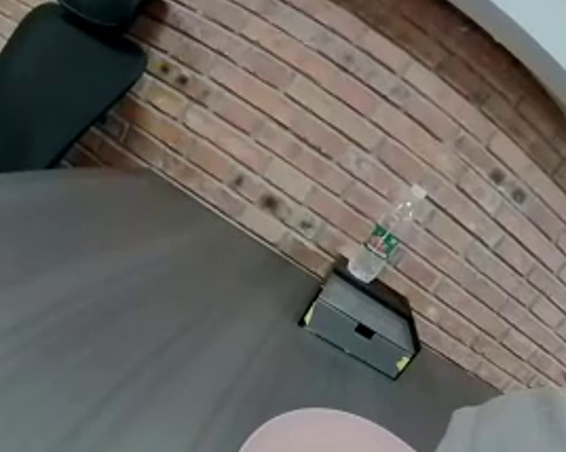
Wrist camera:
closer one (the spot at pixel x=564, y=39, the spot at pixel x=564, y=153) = The spot at pixel x=564, y=39
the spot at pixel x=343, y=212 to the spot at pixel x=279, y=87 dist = 31.3cm
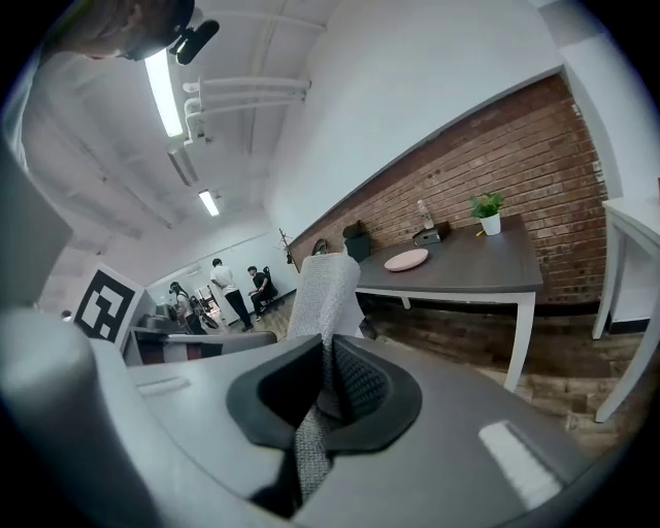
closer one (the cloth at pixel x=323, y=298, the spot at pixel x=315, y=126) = The cloth at pixel x=323, y=298
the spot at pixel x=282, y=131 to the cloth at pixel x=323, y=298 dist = 301.9cm
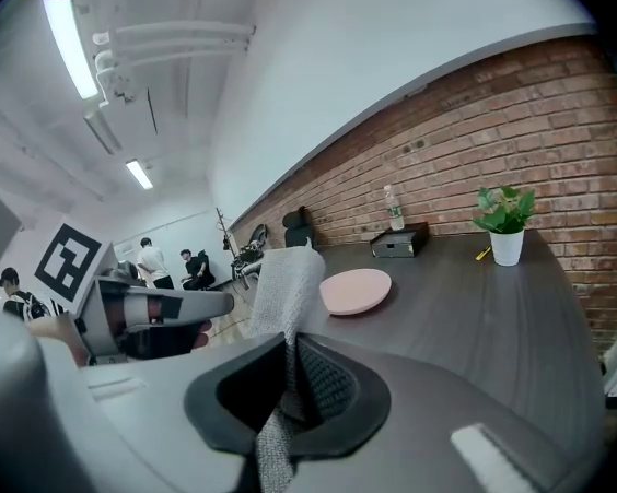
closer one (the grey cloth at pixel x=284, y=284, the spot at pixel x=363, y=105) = The grey cloth at pixel x=284, y=284
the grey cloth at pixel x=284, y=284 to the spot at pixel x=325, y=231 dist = 126.8cm
